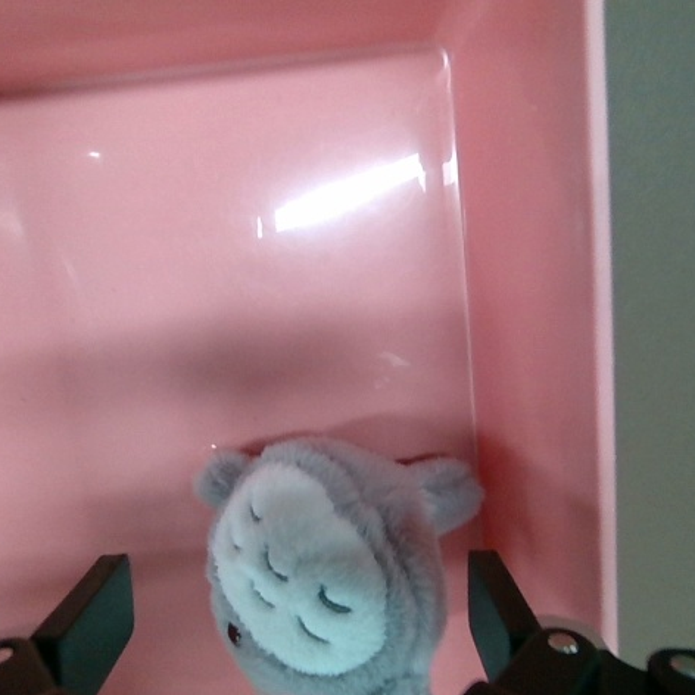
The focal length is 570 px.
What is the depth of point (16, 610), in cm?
24.7
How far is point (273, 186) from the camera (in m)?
0.216
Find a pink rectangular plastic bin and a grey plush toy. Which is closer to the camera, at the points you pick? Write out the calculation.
Pink rectangular plastic bin: pixel (168, 231), depth ≈ 21.9 cm
Grey plush toy: pixel (326, 566), depth ≈ 16.9 cm
Comparison: 16.9 < 21.9
Closer: grey plush toy
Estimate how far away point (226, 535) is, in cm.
18.8
